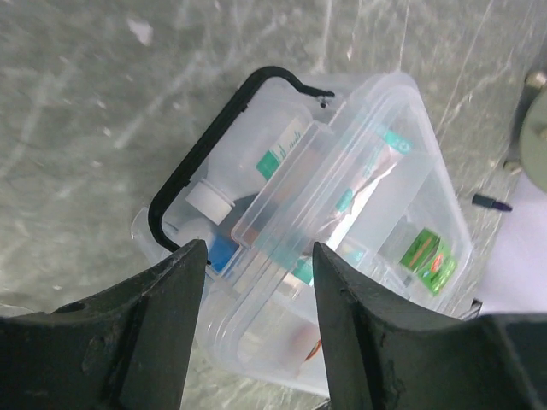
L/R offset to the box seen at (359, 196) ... Right: 4.3 cm.
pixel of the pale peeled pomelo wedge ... Pale peeled pomelo wedge not visible.
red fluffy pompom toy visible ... 0.
